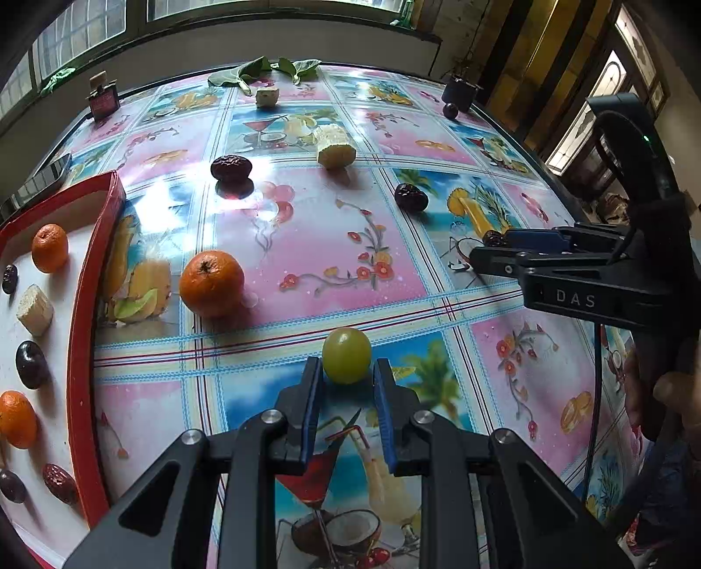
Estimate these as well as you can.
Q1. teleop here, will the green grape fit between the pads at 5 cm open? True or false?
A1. True

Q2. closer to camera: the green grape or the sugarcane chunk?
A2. The green grape

